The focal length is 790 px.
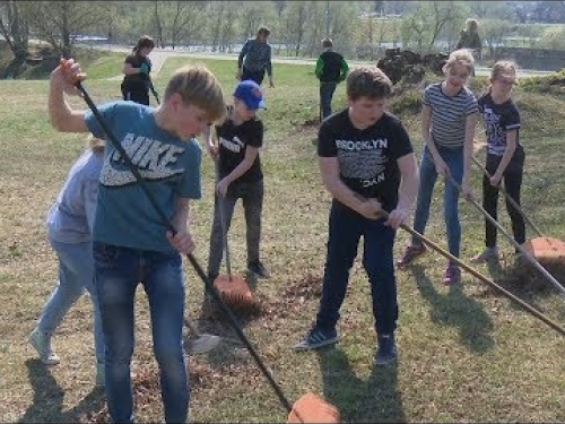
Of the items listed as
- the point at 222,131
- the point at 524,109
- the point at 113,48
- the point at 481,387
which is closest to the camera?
the point at 481,387

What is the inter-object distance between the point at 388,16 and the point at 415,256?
7.53 metres

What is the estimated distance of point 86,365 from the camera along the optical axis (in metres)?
4.99

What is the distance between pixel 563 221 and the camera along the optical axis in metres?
7.88

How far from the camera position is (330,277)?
4911mm

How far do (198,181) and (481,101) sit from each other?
11.8ft

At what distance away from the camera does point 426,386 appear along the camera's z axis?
4.54 metres

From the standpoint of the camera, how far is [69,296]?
15.7ft

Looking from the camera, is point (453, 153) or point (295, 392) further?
point (453, 153)

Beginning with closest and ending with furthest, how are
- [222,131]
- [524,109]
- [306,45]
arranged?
[222,131]
[524,109]
[306,45]

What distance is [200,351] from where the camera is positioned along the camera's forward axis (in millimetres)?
4955

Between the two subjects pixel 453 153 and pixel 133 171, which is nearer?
pixel 133 171

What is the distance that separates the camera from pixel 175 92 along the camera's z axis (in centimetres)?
341

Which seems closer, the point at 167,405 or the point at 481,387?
the point at 167,405

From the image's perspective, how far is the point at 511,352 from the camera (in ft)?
16.2

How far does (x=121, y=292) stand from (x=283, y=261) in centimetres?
360

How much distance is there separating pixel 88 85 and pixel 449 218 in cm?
1646

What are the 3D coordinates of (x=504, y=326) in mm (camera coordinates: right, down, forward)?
(1516, 779, 5333)

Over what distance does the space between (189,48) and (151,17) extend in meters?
15.9

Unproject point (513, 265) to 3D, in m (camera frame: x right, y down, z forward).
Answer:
(1.90, 0.44, 6.42)

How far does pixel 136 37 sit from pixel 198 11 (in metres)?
6.07

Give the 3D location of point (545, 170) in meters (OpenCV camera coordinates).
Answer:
(3.31, -0.53, 9.83)

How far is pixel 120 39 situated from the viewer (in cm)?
1553
